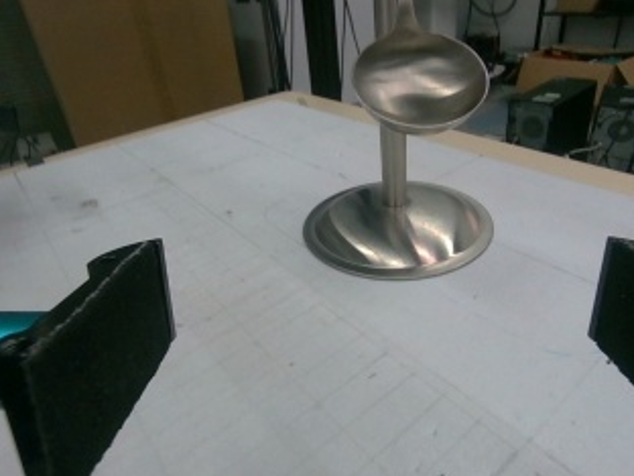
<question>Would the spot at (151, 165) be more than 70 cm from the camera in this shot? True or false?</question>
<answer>false</answer>
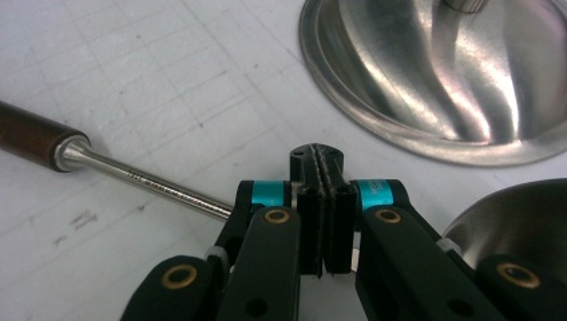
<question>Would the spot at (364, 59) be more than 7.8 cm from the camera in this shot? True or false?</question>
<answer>true</answer>
